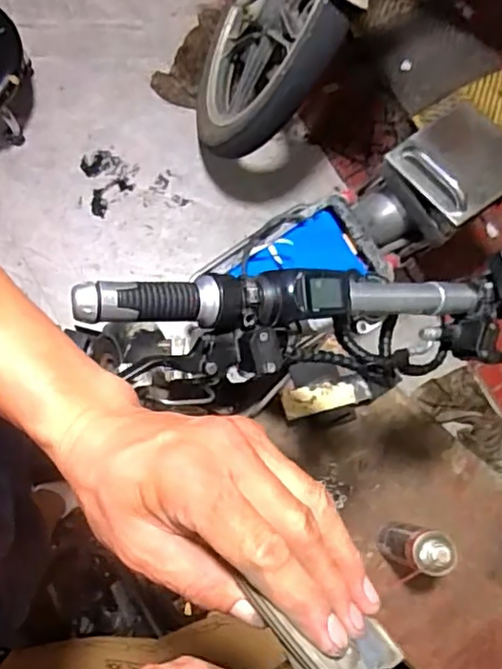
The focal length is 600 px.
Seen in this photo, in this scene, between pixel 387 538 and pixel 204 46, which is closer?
pixel 387 538

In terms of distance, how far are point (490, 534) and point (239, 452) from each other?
0.960m

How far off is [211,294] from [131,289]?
75 millimetres

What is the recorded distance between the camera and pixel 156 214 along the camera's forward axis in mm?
1518

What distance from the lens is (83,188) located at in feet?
4.980

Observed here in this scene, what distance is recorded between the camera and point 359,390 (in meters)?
1.093

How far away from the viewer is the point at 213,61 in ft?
5.148

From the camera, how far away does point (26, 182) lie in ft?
4.894

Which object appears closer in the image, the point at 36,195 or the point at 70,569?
the point at 70,569

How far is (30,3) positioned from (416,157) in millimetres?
1112

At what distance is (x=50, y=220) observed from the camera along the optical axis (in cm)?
149.8

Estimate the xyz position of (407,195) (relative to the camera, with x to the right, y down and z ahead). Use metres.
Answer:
(0.282, -0.262, 1.268)

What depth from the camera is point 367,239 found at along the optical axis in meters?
1.336

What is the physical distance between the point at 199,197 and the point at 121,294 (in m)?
1.095

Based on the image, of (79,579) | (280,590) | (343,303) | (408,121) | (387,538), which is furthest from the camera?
(408,121)

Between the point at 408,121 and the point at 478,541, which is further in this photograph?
the point at 408,121

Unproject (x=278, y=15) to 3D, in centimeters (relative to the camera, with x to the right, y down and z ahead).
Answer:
(3.8, -64.5, 131.5)

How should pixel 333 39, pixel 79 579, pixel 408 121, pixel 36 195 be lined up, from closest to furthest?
pixel 333 39 → pixel 79 579 → pixel 36 195 → pixel 408 121

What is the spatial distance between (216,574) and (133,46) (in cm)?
163.4

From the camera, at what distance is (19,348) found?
1.043 feet

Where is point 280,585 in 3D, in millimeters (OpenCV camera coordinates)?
(10, 102, 242)

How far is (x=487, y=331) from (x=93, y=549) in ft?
3.244

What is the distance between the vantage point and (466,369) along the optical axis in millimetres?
1509
